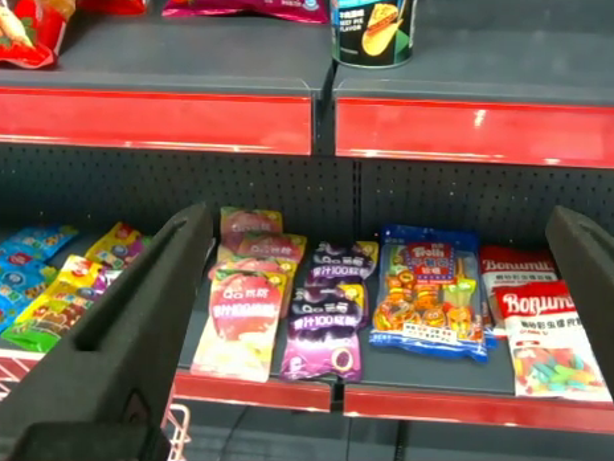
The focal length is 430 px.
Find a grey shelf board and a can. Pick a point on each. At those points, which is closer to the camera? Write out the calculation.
Grey shelf board: pixel (549, 48), depth ≈ 34.8 cm
Can: pixel (372, 17), depth ≈ 30.4 cm
Depths: 30.4 < 34.8
Closer: can
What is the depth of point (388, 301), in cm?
63.1
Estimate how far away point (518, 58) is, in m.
0.330
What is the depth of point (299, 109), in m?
0.293
